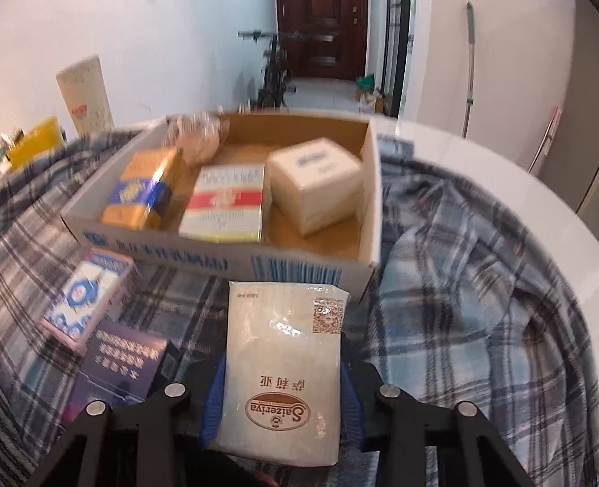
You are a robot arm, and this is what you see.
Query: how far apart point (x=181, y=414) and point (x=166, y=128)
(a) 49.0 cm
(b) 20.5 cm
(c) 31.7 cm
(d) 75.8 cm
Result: (c) 31.7 cm
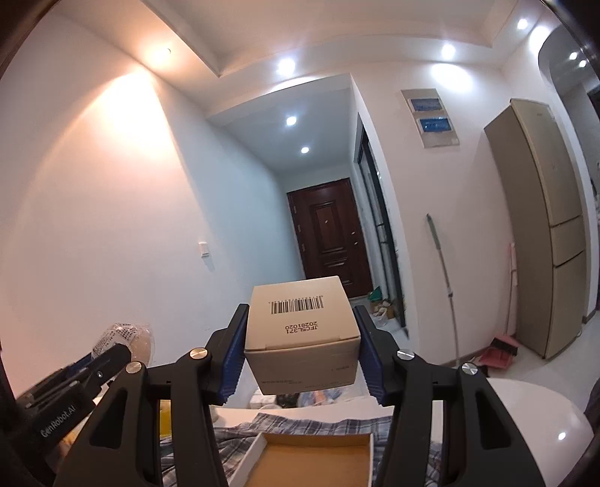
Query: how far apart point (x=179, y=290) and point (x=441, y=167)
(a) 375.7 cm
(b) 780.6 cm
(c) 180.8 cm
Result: (c) 180.8 cm
